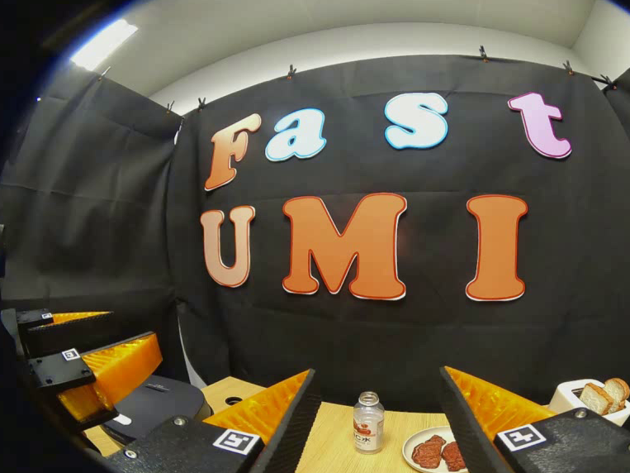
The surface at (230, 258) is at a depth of 35.1 in.
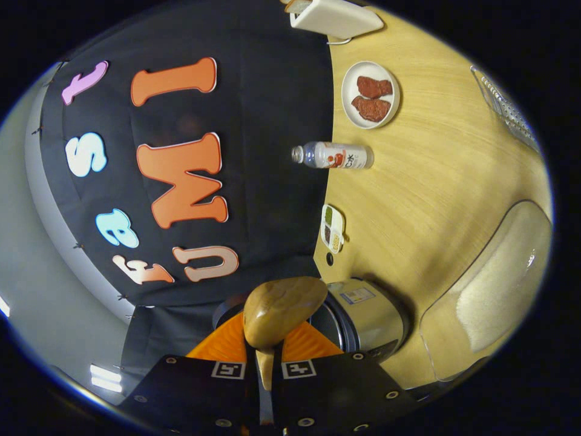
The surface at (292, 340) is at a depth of 3.6 in.
